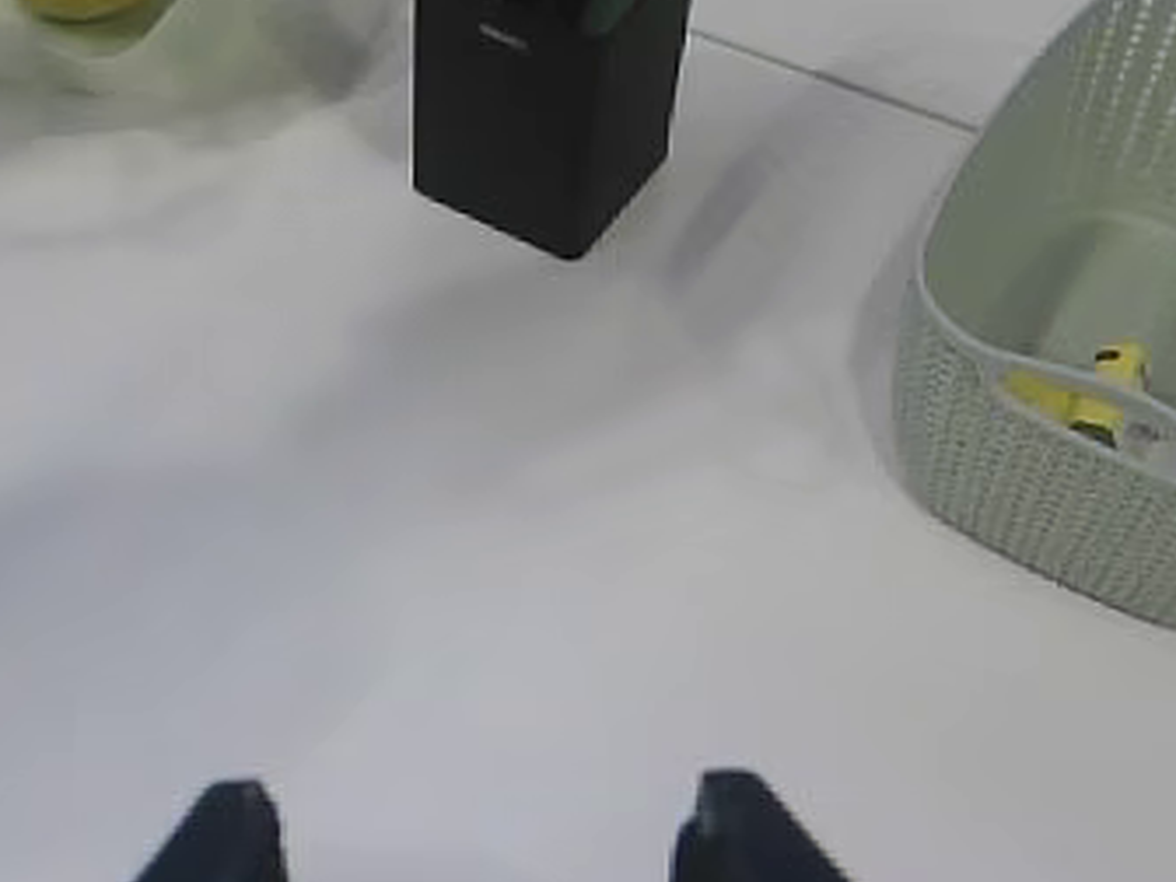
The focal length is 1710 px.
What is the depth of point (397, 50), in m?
0.707
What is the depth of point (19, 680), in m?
0.511
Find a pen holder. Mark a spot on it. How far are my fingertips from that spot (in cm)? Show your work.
Where the fingertips would meet: pixel (469, 824), depth ≈ 12.1 cm
Pen holder: pixel (544, 120), depth ≈ 58.8 cm
Forward = object depth − fingertip depth = 58.8 − 12.1 = 46.7 cm
Right of the fingertips ≈ 2.1 cm
Down from the fingertips ≈ -14.3 cm
Straight-line distance = √(forward² + right² + down²) = √(46.7² + 2.1² + (-14.3)²) = 48.9 cm
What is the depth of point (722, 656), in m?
0.523
